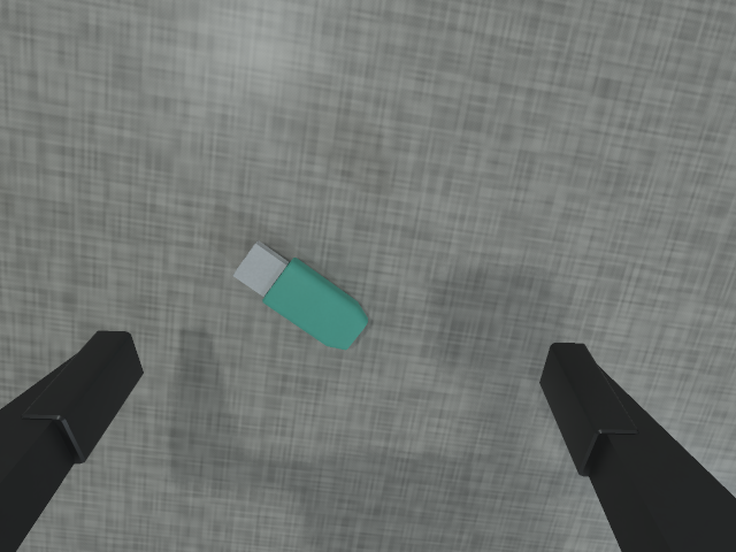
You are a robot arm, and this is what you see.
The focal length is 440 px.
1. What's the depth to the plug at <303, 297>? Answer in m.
about 0.139 m
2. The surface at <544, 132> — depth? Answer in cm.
about 13.8 cm
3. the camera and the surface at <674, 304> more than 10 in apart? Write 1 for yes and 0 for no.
0
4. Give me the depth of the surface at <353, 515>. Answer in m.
about 0.172 m
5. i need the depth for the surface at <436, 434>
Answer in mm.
about 164 mm
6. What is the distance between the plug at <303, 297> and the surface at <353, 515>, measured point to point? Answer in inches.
about 3.7 in
